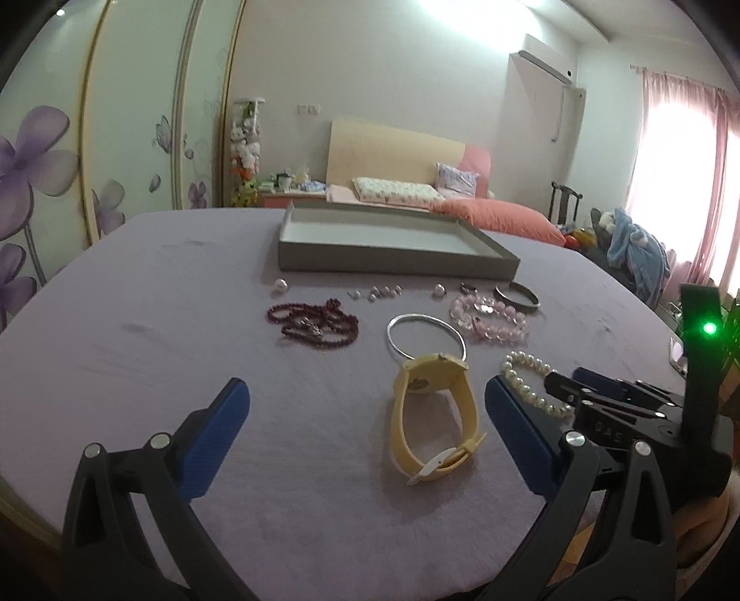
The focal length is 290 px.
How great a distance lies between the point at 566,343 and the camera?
263mm

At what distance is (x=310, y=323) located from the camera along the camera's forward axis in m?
0.231

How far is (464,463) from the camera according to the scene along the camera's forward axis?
5.57 inches

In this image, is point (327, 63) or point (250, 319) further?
point (327, 63)

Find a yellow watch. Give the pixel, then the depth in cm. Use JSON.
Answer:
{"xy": [432, 415], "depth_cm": 17.0}

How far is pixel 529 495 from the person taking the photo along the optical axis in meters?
0.120

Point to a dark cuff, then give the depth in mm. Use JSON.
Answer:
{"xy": [515, 295], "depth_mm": 343}

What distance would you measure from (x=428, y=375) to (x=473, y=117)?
273.5cm

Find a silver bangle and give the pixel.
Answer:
(426,336)

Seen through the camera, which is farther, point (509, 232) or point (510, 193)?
point (510, 193)

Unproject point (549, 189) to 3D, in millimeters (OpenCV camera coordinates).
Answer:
(2051, -1278, 2579)

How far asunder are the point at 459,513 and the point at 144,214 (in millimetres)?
704

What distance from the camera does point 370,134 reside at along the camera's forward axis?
6.602 feet

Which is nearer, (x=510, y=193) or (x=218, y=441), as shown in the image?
(x=218, y=441)

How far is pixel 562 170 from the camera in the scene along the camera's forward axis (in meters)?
2.457

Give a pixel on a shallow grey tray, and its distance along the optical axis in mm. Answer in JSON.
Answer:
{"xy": [393, 265], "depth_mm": 333}

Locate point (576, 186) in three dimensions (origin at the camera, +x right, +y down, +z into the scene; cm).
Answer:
(228.6, -127.8, 231.9)

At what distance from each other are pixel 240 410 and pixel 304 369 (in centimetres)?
9.8

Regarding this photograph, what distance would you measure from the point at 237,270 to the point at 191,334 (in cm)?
11.7

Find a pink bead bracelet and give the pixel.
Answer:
(490, 318)

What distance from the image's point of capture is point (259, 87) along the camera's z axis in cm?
165.5

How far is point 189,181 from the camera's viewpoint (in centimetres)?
136.4

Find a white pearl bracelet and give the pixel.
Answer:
[532, 384]
